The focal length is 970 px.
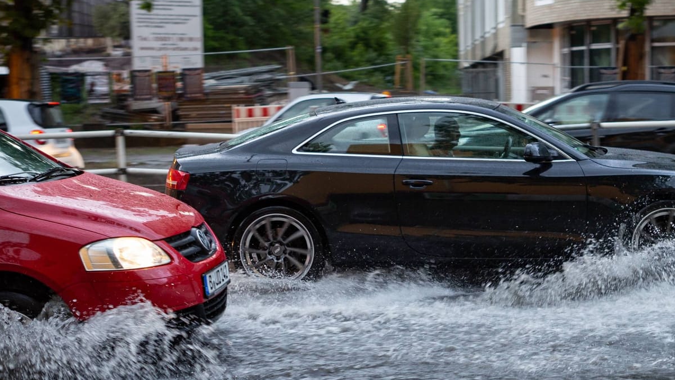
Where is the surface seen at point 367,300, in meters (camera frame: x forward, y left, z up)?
(6.95, -0.22, -0.79)

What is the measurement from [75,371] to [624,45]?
16.4 metres

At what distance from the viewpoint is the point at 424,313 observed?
6534mm

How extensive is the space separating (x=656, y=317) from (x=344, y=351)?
2.05 m

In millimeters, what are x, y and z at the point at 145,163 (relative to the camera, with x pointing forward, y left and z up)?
(20275, 3939, 549)

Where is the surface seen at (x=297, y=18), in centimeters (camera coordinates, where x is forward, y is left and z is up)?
(4659, 190, 822)

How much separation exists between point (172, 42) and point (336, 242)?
2497cm

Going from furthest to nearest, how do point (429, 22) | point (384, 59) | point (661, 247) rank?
point (429, 22)
point (384, 59)
point (661, 247)

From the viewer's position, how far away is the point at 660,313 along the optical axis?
20.6ft

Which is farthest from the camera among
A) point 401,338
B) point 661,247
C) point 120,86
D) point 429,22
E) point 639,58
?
point 429,22

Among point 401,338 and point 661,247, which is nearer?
point 401,338

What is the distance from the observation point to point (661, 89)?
13.1 meters

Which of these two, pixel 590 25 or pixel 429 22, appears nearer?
pixel 590 25

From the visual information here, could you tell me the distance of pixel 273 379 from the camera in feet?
17.0

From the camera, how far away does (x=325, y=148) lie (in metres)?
7.62

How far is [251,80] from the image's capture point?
1146 inches

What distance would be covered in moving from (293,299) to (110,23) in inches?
1419

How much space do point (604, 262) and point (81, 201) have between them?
3810 mm

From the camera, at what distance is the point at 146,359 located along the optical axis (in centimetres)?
518

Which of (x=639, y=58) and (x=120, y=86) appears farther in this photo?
(x=120, y=86)

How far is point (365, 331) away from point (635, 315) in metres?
1.76

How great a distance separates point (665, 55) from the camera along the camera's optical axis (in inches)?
1248

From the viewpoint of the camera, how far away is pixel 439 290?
7.28m
